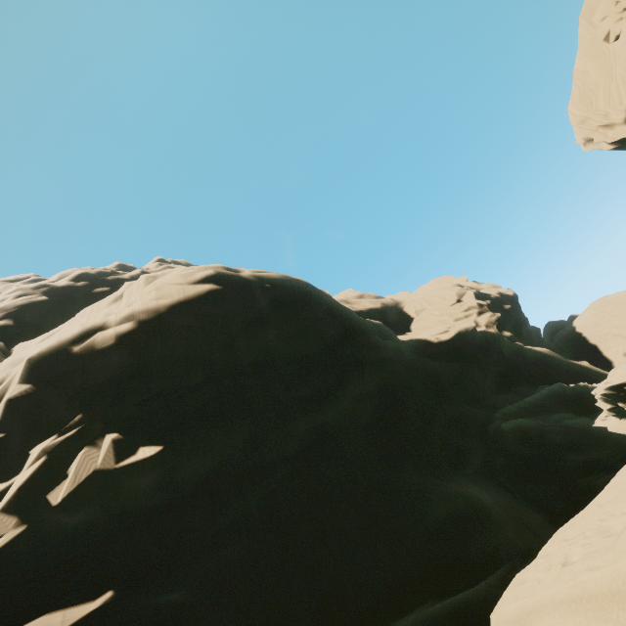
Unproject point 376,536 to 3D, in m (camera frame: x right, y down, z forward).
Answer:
(3.68, 13.05, 18.28)

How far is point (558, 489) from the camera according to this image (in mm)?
22672

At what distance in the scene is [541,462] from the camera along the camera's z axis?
78.1ft

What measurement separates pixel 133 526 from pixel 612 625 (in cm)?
1952

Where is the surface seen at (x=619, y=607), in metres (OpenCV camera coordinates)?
(3.46, 3.33, 3.53)

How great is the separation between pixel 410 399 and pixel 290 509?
1635 centimetres

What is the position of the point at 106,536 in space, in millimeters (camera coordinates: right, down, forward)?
(-10895, 11771, 16484)

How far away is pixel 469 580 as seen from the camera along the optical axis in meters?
16.2

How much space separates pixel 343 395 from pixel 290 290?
12.3 m

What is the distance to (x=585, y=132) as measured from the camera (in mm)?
28484

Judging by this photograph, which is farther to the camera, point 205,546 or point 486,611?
point 486,611

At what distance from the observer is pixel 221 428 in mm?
19562

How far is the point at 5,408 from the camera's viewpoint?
64.3 ft

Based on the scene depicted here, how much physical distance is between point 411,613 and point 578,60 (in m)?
40.2

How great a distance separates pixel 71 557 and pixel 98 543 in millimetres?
1209

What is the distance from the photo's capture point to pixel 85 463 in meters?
17.2

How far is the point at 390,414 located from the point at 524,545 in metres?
12.1

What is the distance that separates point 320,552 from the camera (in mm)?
16938

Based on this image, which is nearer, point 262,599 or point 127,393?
point 262,599

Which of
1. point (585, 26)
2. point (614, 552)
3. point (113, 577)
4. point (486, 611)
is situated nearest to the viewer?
point (614, 552)

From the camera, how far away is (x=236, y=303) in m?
28.1

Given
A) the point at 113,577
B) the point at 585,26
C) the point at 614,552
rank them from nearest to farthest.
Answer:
the point at 614,552 < the point at 113,577 < the point at 585,26

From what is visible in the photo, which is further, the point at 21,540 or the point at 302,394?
the point at 302,394
